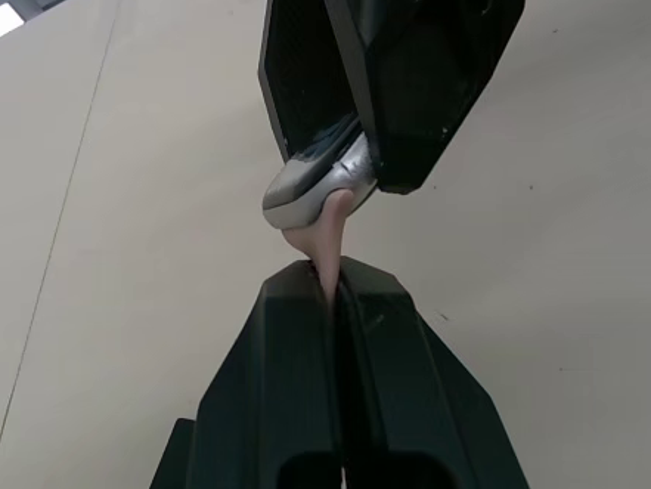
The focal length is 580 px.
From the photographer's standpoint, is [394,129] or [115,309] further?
[115,309]

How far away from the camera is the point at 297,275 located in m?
0.088

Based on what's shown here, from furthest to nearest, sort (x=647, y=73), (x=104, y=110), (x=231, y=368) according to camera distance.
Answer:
1. (x=104, y=110)
2. (x=647, y=73)
3. (x=231, y=368)

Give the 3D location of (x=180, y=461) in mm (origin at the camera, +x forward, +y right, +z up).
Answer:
(68, -17, -26)

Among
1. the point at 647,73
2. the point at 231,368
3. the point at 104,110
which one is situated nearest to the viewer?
the point at 231,368

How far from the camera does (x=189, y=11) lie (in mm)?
424

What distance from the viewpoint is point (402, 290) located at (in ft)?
0.270

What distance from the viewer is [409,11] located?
76mm

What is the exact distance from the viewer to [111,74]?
0.414m

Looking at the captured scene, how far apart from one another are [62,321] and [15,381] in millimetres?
33

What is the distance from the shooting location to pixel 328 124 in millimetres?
107

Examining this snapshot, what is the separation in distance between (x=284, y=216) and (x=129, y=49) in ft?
1.290

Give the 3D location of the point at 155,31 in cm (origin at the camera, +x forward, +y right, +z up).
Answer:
(42.7, -13.0, 16.2)

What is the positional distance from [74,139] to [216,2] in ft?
0.479

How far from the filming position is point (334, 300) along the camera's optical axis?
0.287 feet

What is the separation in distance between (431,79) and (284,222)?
0.105ft

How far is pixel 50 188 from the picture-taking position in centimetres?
34.8

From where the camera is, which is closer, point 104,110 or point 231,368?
point 231,368

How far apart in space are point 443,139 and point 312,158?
2.0 centimetres

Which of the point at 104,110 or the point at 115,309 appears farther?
the point at 104,110

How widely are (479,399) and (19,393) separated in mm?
240

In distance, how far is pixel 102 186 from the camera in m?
0.324

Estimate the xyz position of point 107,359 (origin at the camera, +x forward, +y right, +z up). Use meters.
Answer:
(0.240, -0.092, -0.049)
